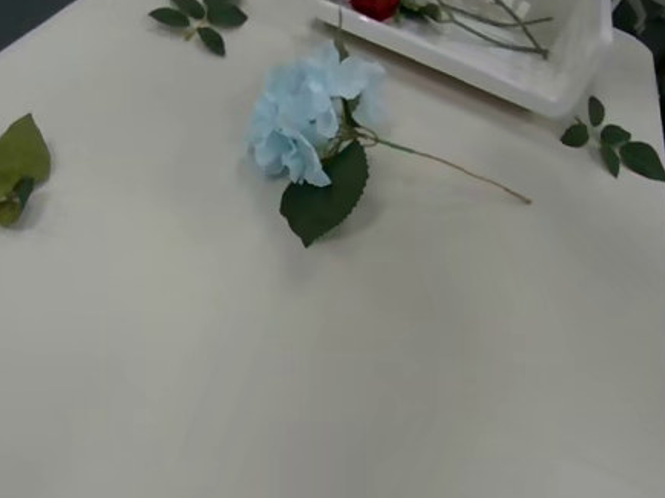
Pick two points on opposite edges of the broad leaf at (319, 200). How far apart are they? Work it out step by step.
True size ≈ 8.3 cm
Endpoints: (289, 222), (367, 168)
Size in pixels = √((367 - 289)² + (222 - 168)²) = 95 px
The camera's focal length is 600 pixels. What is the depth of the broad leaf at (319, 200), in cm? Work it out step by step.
Distance from the camera = focal length × true size / size in pixels = 600 × 8.3 / 95 = 52.4 cm
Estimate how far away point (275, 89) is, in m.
0.513
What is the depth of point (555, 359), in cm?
53.0
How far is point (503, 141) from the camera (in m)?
0.719
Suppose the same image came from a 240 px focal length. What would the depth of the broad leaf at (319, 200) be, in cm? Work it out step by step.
Distance from the camera = focal length × true size / size in pixels = 240 × 8.3 / 95 = 21.0 cm
